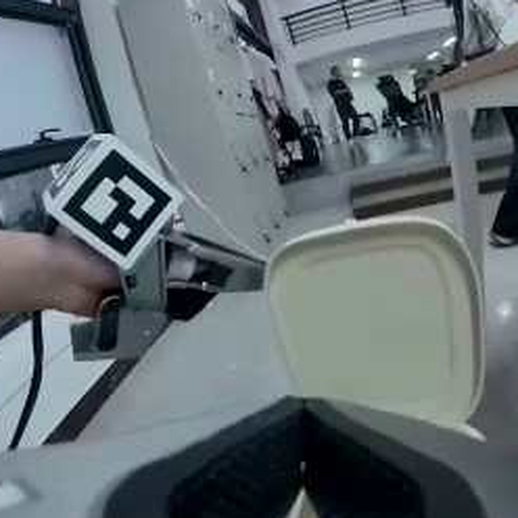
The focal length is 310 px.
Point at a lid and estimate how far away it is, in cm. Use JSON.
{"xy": [377, 316], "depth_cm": 27.9}
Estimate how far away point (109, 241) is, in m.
0.186
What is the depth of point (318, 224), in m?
2.488
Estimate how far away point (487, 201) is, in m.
1.986
